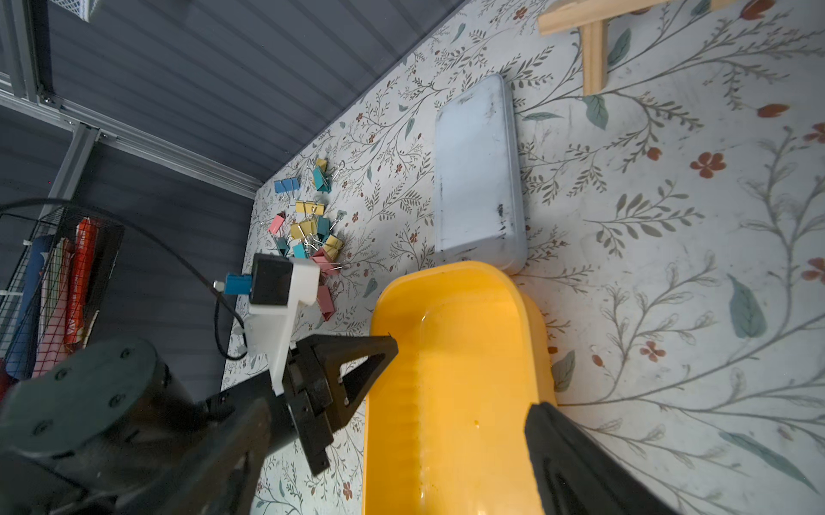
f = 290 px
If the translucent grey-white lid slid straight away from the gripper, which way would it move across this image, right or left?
right
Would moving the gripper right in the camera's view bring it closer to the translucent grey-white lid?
yes
